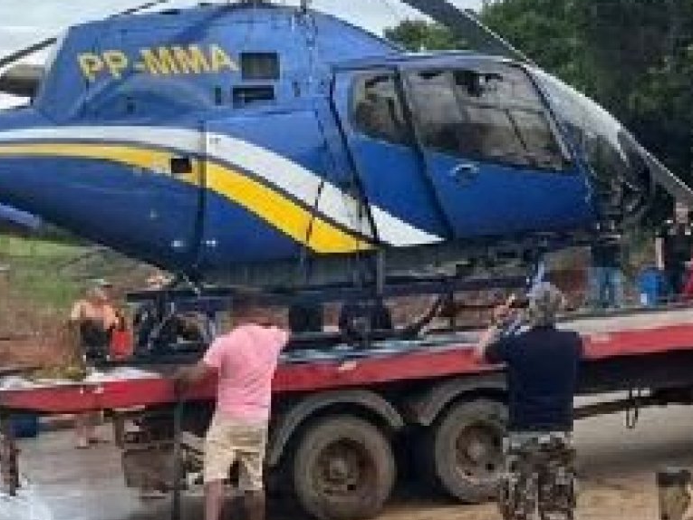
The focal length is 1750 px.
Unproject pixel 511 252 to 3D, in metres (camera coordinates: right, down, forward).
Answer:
(1.24, -0.06, 13.19)

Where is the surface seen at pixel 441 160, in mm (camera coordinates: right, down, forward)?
(689, -718, 12698)

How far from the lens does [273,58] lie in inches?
498

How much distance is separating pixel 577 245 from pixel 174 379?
3985 millimetres

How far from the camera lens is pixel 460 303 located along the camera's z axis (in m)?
13.3

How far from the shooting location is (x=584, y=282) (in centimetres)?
1402

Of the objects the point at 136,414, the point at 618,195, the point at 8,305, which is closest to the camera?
the point at 136,414

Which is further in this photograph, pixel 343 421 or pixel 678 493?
pixel 343 421

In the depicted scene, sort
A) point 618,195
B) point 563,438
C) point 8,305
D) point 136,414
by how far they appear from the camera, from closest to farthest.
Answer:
point 563,438 → point 136,414 → point 618,195 → point 8,305

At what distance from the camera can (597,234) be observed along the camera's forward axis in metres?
13.5

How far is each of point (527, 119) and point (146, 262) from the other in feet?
9.84

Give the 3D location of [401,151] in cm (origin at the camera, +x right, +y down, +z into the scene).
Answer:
(40, -78, 1261)

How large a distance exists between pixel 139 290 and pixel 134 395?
103 inches

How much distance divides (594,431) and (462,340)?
11.7 feet

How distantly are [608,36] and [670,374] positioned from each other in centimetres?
2233

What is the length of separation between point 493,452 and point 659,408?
2789 millimetres

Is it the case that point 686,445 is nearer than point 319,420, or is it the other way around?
point 319,420

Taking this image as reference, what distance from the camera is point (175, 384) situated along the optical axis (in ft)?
35.3

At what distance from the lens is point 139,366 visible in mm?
11422

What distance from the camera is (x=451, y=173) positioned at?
41.8 feet

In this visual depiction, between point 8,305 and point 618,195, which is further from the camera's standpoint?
point 8,305

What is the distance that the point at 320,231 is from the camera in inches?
493

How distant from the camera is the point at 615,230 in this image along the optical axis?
13518 mm
